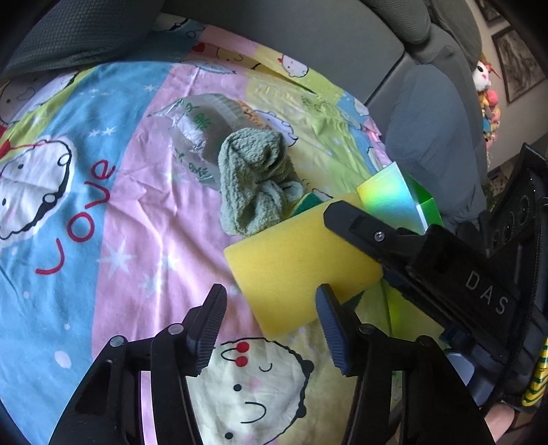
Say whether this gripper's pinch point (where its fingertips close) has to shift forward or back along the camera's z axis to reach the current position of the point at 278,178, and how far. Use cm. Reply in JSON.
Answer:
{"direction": "forward", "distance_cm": 2.5}

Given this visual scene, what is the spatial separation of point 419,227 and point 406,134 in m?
0.36

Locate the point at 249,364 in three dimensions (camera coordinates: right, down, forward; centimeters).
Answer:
(-1.5, 8.6, 12.0)

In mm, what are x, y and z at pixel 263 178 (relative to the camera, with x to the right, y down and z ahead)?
(-6, -37, 138)

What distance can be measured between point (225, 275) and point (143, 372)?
86 millimetres

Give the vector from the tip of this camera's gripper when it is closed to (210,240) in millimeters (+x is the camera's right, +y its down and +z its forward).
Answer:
(-43, -31, 14)

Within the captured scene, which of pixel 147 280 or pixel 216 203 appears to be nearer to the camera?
pixel 147 280

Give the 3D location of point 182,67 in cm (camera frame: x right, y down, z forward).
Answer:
(-12.5, -23.4, 20.8)

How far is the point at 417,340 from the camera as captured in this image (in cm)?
6.5

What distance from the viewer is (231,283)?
5.47 inches

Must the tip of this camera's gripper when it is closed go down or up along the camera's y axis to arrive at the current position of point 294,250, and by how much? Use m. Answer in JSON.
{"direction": "up", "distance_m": 0.026}

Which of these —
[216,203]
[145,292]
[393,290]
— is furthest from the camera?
[393,290]

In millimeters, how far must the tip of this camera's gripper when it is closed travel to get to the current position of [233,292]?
27

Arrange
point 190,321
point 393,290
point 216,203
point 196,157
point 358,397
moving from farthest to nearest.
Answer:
point 393,290, point 216,203, point 196,157, point 190,321, point 358,397

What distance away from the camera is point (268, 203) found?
132 mm

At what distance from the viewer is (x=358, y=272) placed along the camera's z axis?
0.12 meters

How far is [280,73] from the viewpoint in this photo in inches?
13.77

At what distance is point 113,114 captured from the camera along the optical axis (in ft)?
0.45

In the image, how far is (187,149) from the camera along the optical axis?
0.420 ft

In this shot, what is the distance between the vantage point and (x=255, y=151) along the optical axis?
120 mm

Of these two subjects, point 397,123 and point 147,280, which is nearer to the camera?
point 147,280

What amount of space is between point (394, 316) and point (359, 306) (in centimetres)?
5.8

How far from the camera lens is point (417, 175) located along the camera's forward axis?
46.2cm

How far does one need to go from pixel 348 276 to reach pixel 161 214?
0.13m

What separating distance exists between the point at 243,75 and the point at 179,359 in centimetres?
40.0

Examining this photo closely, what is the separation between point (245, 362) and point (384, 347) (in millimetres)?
92

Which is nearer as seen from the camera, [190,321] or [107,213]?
[190,321]
